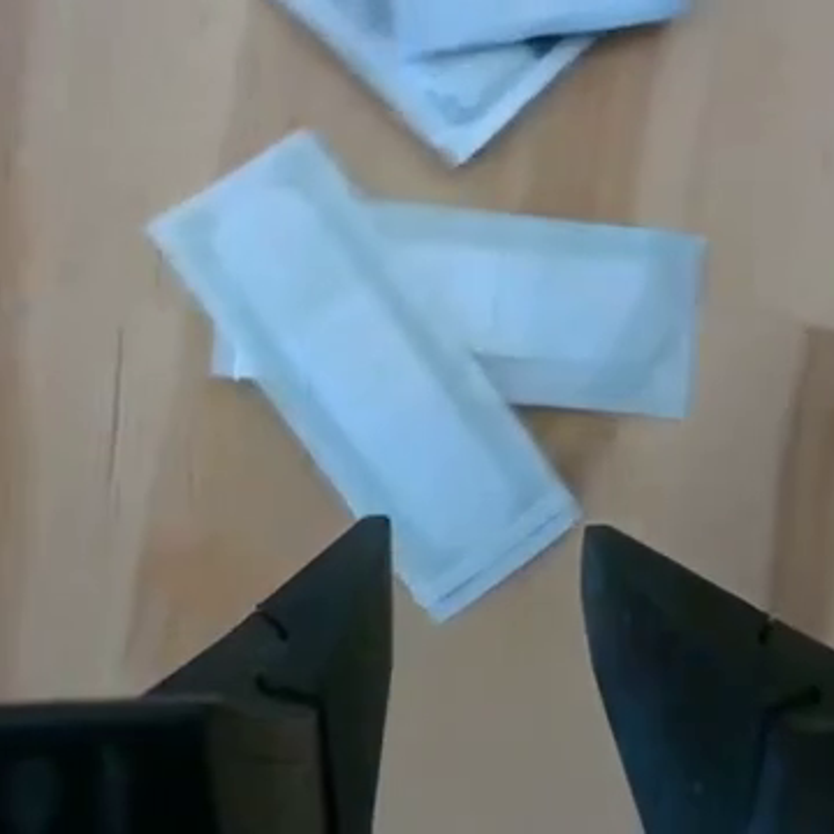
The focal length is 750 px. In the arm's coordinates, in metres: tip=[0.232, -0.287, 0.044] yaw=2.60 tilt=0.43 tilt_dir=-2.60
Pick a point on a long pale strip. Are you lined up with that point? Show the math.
Long pale strip: pixel (418, 443)
Where the gripper would land: (450, 532)
Offset right in the image ~ -0.006 m
Offset up in the image ~ 0.016 m
Image right, in the arm's axes = (cos(yaw), sin(yaw)) = (cos(2.60), sin(2.60)) = (-0.857, 0.516)
Image up, in the arm's axes = (-sin(yaw), cos(yaw)) = (-0.516, -0.857)
Move = offset right * image right + offset up * image up = -0.006 * (-0.857, 0.516) + 0.016 * (-0.516, -0.857) = (-0.003, -0.017) m
Goal = tip + move = (0.232, -0.287) + (-0.003, -0.017) = (0.229, -0.304) m
Distance to move = sqrt((-0.003)**2 + (-0.017)**2) = 0.017 m
Lined up (within 0.02 m)? 0.017 < 0.02, so yes
